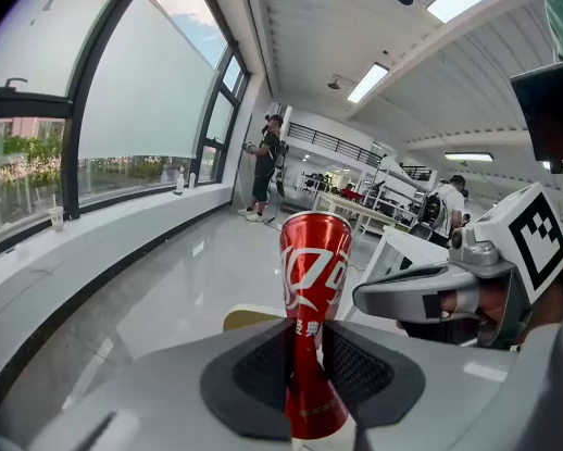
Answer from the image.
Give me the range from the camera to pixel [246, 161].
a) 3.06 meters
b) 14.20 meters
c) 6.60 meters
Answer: a) 3.06 meters
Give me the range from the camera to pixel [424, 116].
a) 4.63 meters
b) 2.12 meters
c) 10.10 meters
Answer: b) 2.12 meters
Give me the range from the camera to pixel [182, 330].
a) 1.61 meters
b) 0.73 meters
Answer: b) 0.73 meters
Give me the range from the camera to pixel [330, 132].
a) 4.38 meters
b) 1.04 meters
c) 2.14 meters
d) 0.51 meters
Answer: a) 4.38 meters
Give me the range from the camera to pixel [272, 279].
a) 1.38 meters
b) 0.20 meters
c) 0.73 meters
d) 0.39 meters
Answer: a) 1.38 meters
